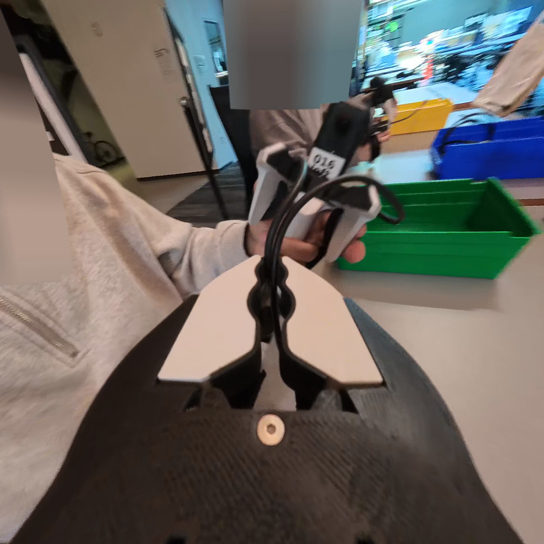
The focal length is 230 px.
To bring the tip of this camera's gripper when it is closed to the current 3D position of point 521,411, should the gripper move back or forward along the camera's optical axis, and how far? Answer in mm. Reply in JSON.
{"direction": "forward", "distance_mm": 112}

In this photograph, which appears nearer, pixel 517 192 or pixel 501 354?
pixel 501 354

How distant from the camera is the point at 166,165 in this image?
4223 millimetres

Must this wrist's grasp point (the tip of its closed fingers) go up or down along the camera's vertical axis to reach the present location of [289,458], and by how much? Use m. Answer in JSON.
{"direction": "down", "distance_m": 0.045}

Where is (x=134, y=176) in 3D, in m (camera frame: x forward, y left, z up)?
(4.720, 2.851, 1.966)

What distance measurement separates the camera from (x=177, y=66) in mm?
3184

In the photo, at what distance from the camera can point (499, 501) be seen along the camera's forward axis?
8.35 inches

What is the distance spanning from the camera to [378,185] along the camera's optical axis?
15.3cm

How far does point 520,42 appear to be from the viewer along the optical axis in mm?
843

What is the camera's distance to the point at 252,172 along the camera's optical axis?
1.097 m

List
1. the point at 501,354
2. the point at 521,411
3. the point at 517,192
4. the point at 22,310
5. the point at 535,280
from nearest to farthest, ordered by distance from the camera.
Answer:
the point at 22,310 < the point at 521,411 < the point at 501,354 < the point at 535,280 < the point at 517,192

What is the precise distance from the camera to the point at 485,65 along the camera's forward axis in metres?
3.886

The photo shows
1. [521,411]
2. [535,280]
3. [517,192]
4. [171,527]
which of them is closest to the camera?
[171,527]

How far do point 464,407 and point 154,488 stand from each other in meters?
0.359

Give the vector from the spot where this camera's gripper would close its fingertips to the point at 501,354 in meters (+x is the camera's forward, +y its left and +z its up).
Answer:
(0.161, -0.309, -0.118)

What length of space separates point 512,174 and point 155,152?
4814 millimetres

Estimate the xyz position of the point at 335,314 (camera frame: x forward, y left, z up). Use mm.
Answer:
(88, -24, -16)

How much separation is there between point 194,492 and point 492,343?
429 millimetres

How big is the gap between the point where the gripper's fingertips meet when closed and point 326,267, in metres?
0.378

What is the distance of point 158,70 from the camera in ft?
10.710

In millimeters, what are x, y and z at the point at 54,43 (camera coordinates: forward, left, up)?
(3616, 3441, 3625)

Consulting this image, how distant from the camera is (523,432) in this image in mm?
244

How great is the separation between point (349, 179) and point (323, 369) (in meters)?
0.118

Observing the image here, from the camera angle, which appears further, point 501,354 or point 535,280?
point 535,280

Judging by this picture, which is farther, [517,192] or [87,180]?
[517,192]

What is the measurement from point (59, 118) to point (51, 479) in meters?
0.737

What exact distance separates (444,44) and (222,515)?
6.822 m
